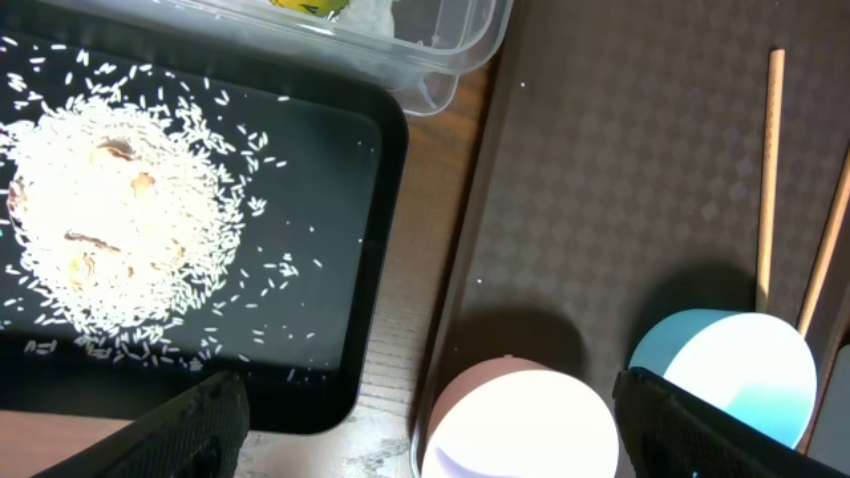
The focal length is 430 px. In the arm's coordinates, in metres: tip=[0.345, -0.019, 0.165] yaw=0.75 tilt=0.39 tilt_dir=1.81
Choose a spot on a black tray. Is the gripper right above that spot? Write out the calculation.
Black tray: at (338, 128)
Where the gripper would land: (371, 263)
Gap right in the picture ≈ -0.018 m
Gap up in the picture ≈ 0.079 m
Picture right, in the arm's axes = (cos(yaw), sin(yaw)) = (cos(0.75), sin(0.75)) = (0.732, 0.682)
Picture up, in the arm's axes = (-sin(yaw), cos(yaw)) = (-0.682, 0.732)
Move = gap right · picture right + gap up · picture up = -0.018 · (0.732, 0.682) + 0.079 · (-0.682, 0.732) = (-0.067, 0.046) m
Target = tip + move = (0.345, -0.019) + (-0.067, 0.046) = (0.278, 0.027) m
Distance to move = √((-0.067)² + 0.046²) = 0.081 m
Lined up (within 0.02 m)? 0.081 ≥ 0.02, so no
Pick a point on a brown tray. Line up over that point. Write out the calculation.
Brown tray: at (608, 233)
Where the gripper would land: (371, 263)
Gap right in the picture ≈ 0.159 m
Gap up in the picture ≈ 0.016 m
Picture right, in the arm's axes = (cos(yaw), sin(yaw)) = (cos(0.75), sin(0.75)) = (0.732, 0.682)
Picture up, in the arm's axes = (-sin(yaw), cos(yaw)) = (-0.682, 0.732)
Move = gap right · picture right + gap up · picture up = 0.159 · (0.732, 0.682) + 0.016 · (-0.682, 0.732) = (0.105, 0.120) m
Target = tip + move = (0.345, -0.019) + (0.105, 0.120) = (0.450, 0.101) m
Distance to move = √(0.105² + 0.120²) = 0.159 m
Already lined up (within 0.02 m)? 0.159 ≥ 0.02, so no
